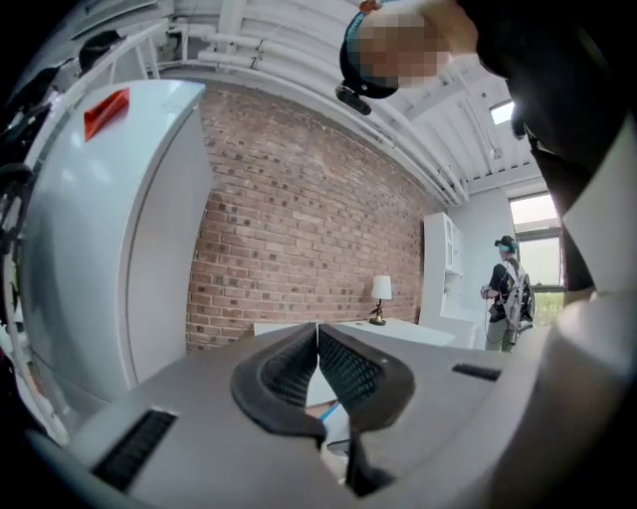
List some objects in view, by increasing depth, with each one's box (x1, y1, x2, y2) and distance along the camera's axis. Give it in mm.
table lamp: [369, 275, 392, 326], 1094 mm
white cabinet: [419, 213, 479, 348], 1298 mm

